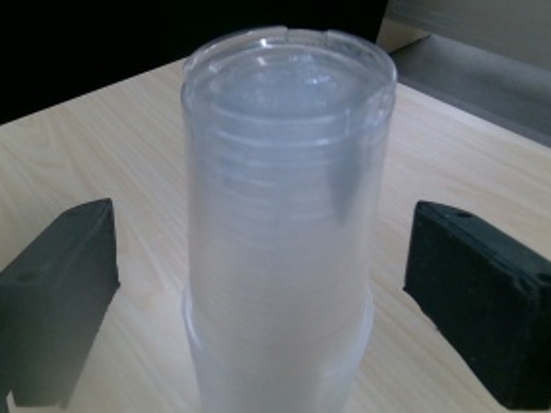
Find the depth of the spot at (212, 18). From where the picture was taken, the spot at (212, 18) is about 83.8 cm away.
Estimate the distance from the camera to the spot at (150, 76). The range from the camera to the spot at (150, 76) is 48.5 cm.
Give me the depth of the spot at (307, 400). Looking through the camera, the spot at (307, 400) is about 15.1 cm away.
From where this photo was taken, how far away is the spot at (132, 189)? The spot at (132, 189) appears at a camera distance of 34.2 cm.
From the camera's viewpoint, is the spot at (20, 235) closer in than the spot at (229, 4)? Yes
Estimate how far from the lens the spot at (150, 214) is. Measured from the camera, the spot at (150, 214) is 32.2 cm away.
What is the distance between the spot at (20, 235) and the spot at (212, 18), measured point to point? The Euclidean distance from the spot at (20, 235) to the spot at (212, 18) measures 67.5 cm.
